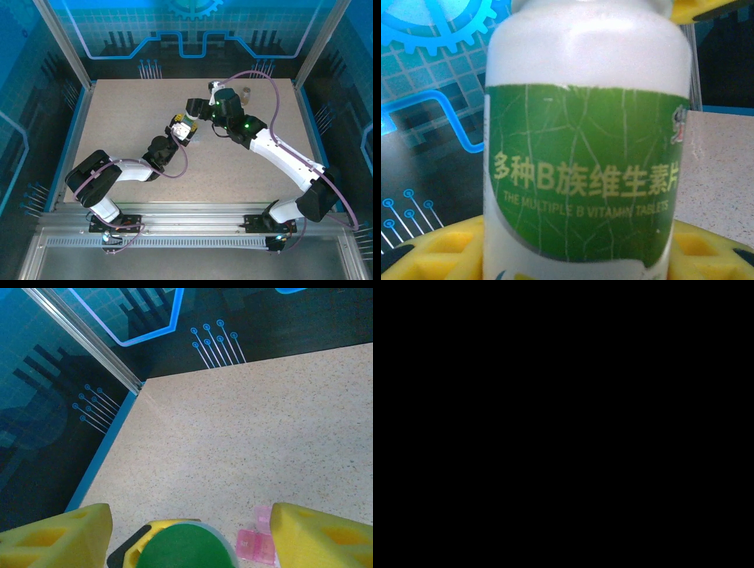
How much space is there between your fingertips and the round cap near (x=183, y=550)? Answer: 1.3 cm
